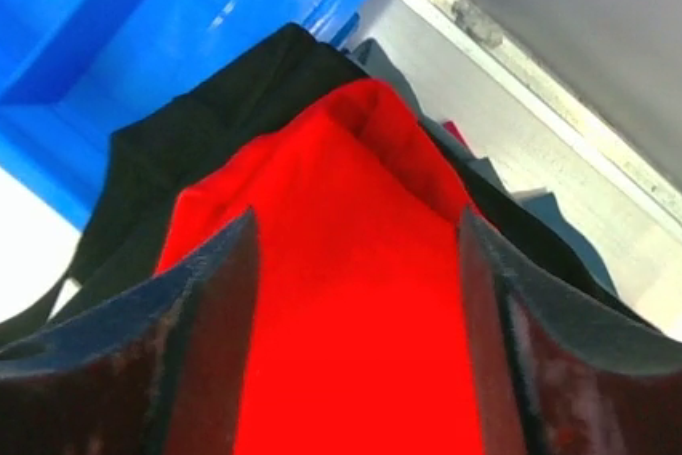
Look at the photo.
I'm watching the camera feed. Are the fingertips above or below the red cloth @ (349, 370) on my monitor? above
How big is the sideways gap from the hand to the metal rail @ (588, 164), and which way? 0.117 m to the right
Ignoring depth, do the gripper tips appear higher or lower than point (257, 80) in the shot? lower
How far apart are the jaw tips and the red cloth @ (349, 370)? 0.095 m
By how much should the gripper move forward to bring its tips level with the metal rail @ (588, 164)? 0.136 m
